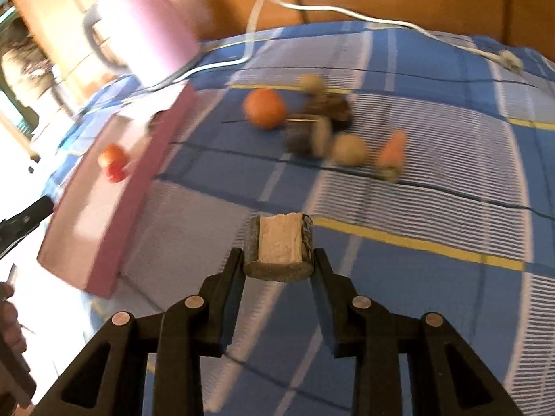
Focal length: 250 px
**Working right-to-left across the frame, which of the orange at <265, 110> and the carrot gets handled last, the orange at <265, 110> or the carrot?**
the orange

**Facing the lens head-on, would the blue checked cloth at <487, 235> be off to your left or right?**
left

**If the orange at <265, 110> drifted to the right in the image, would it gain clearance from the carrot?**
no

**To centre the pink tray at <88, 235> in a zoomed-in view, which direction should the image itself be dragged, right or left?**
right

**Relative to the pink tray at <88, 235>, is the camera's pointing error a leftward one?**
no

